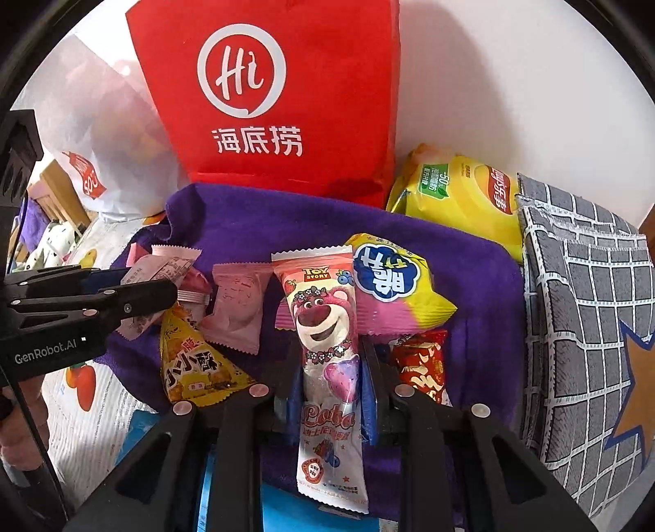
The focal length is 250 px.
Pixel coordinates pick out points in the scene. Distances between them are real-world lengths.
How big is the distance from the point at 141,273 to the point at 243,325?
3.30 inches

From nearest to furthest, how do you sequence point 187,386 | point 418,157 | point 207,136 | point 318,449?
point 318,449 → point 187,386 → point 207,136 → point 418,157

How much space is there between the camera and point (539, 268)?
0.136m

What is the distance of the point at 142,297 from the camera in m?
0.111

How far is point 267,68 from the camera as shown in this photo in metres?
0.125

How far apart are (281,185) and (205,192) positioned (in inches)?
3.82

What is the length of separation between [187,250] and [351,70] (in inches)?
6.40

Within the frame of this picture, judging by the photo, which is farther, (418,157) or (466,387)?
(418,157)

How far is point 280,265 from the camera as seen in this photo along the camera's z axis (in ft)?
0.403

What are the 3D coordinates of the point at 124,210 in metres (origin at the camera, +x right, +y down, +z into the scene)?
(-0.294, -0.096, 0.256)

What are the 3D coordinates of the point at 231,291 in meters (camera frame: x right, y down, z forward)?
(-0.075, 0.010, 0.178)

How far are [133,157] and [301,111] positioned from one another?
0.220 meters

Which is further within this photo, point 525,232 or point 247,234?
point 247,234

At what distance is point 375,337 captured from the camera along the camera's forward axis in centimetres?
12.2

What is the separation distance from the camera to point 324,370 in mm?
99

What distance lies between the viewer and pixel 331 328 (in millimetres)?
104

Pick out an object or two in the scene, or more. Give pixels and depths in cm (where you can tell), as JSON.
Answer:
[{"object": "red candy", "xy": [421, 364], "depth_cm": 14.4}, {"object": "long Lotso bear candy packet", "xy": [323, 328], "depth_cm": 10.4}, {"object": "yellow triangular pack", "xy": [191, 364], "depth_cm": 12.6}, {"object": "yellow chips bag", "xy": [463, 196], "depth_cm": 19.7}, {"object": "grey grid cushion", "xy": [585, 307]}, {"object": "pink packet", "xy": [241, 307], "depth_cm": 17.6}]

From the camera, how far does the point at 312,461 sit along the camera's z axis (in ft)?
0.268
